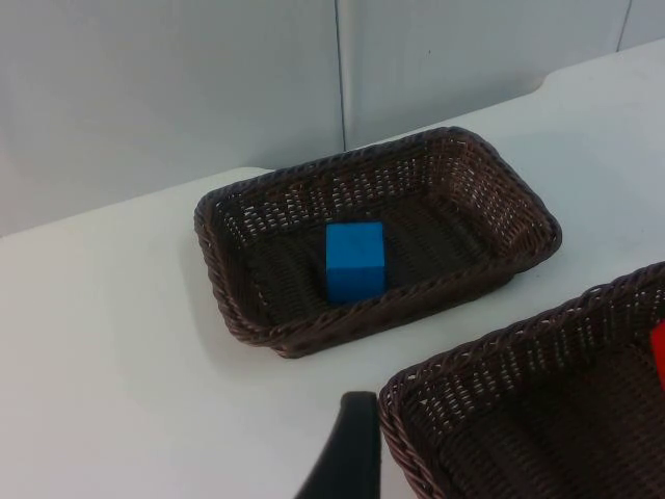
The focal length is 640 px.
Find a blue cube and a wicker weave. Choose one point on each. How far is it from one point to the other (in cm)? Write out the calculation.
Blue cube: pixel (354, 244), depth ≈ 54.1 cm
Wicker weave: pixel (464, 226), depth ≈ 62.5 cm
Gap across the image ≈ 11.2 cm
Depth gap = 62.5 - 54.1 = 8.4 cm
Straight-line distance = √(gap across the image² + depth gap²) = √(11.2² + 8.4²) = 14.0 cm
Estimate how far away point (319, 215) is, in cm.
63.5
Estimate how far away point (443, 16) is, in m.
0.714
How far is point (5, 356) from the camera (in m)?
0.566
